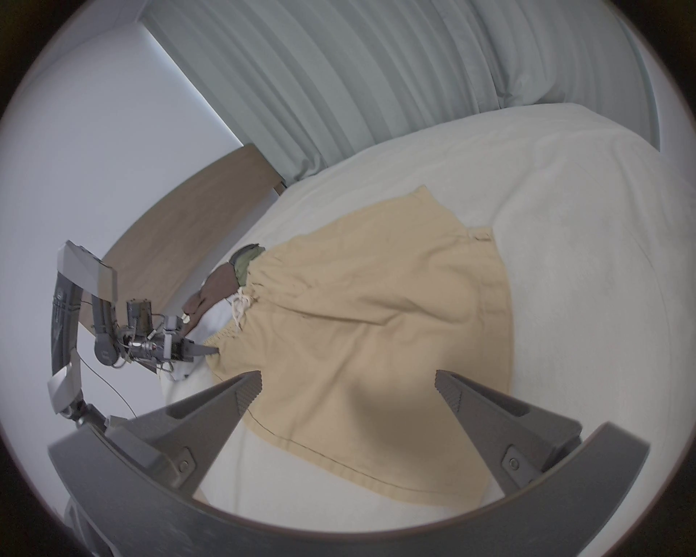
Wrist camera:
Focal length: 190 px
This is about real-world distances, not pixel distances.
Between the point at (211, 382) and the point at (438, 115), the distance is 1398 millimeters.
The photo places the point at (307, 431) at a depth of 158 millimeters.
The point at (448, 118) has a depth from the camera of 741 millimeters.
